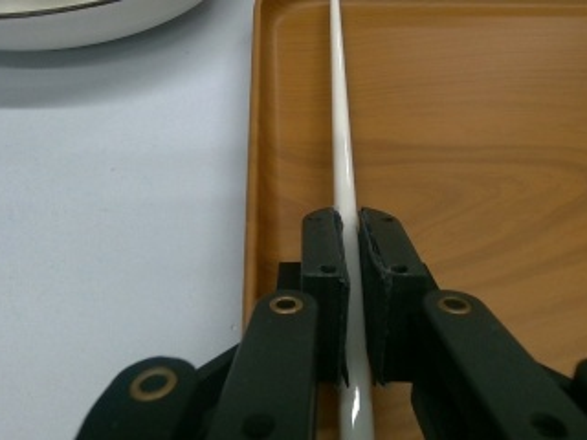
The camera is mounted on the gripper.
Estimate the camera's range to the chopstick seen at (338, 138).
13.4 cm
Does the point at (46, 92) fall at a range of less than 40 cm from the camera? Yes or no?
yes
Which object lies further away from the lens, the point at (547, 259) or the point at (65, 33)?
the point at (65, 33)
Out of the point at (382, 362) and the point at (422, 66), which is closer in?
the point at (382, 362)
